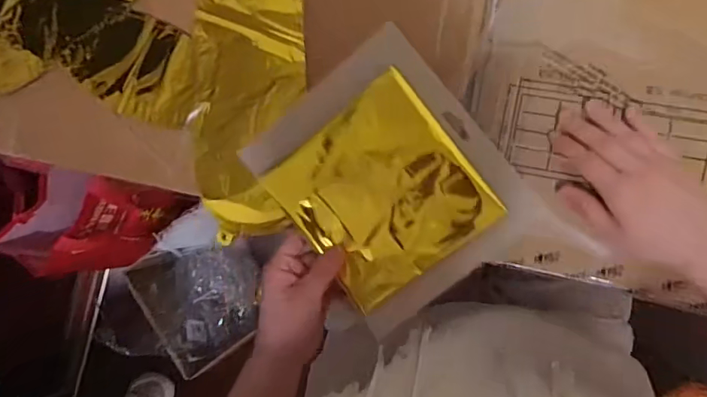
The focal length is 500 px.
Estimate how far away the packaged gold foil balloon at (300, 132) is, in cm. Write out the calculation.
Edges: (318, 83), (463, 278)
True size ≈ 19.7 cm
Apparent size = √((463 − 318)² + (278 − 83)²) = 243 px
Depth = focal length × true size ÷ apparent size = 500 × 19.7 ÷ 243 = 40.5 cm
